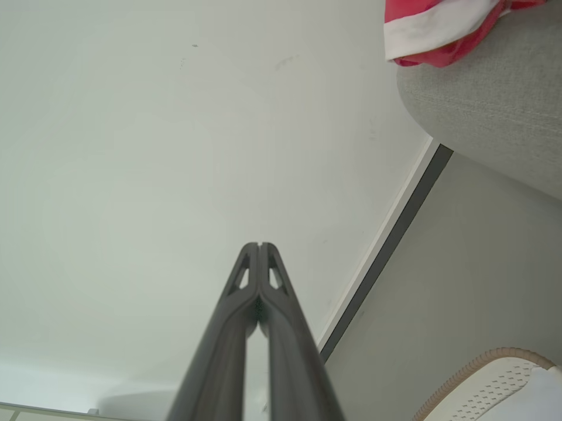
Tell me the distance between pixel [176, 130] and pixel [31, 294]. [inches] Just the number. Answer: 23.8
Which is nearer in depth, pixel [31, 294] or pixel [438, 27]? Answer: pixel [438, 27]
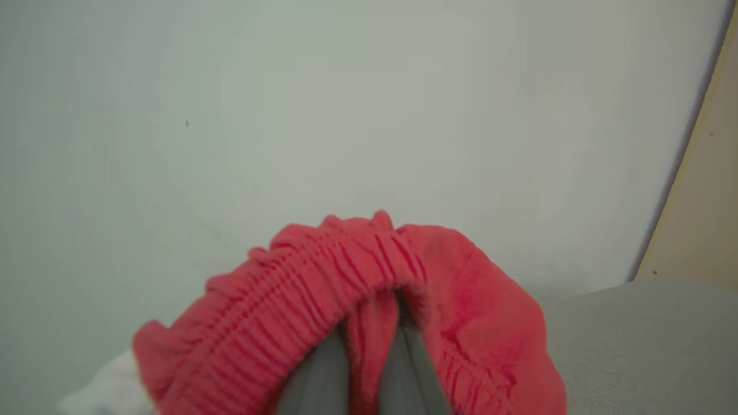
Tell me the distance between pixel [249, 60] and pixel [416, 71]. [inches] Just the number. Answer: 10.0
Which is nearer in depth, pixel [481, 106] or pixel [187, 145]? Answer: pixel [187, 145]
